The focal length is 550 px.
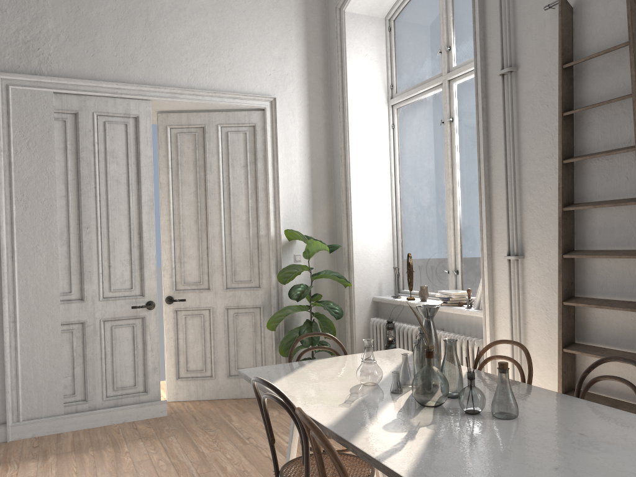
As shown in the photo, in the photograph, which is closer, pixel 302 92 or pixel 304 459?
pixel 304 459

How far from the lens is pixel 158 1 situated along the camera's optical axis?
4.95 metres

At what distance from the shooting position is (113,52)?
4.78m

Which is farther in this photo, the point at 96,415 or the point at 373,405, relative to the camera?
the point at 96,415

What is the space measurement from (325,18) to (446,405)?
14.8 ft

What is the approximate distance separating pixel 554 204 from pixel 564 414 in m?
1.40

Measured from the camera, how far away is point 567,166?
9.85 ft

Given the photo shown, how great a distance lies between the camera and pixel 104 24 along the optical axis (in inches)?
187

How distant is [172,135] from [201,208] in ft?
2.51

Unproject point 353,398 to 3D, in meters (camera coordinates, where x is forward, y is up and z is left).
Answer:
(2.48, -0.70, -0.16)

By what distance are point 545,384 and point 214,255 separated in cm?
322

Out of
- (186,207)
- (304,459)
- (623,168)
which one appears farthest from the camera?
(186,207)

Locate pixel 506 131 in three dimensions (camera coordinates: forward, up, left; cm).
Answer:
(348, 70, -119)

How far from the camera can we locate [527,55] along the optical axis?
3310 mm

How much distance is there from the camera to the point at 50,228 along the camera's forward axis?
4546 mm

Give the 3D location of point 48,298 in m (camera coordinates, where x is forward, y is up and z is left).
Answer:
(4.53, -0.45, 2.22)

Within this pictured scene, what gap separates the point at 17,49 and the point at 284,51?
7.74 feet

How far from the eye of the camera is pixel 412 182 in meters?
5.28

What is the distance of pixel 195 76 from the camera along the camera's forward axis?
200 inches

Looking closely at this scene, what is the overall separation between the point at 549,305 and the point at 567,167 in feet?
2.66

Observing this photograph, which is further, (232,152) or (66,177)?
(232,152)

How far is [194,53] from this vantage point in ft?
16.7

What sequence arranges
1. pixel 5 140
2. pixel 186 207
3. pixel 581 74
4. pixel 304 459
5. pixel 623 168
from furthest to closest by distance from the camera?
pixel 186 207, pixel 5 140, pixel 581 74, pixel 623 168, pixel 304 459
